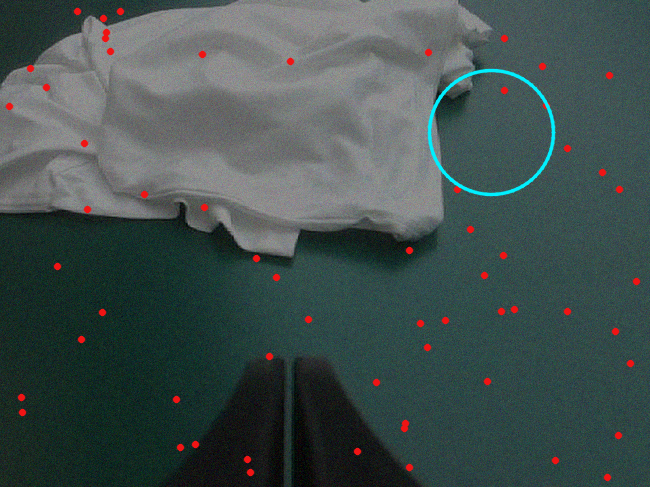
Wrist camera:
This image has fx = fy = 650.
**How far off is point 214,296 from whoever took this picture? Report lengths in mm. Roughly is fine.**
339mm.

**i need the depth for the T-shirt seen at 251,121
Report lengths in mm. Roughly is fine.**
392mm.

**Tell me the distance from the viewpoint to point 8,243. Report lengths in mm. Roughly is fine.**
358mm.

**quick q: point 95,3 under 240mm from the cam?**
No.

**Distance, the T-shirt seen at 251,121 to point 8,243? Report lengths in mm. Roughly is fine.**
157mm.

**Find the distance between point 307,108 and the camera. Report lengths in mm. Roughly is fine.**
392mm.

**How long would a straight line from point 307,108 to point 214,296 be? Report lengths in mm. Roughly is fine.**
131mm.

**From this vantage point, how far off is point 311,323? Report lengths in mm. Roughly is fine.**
329mm.

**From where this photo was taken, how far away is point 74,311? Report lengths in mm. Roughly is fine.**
328mm.

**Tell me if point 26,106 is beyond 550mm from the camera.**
No.

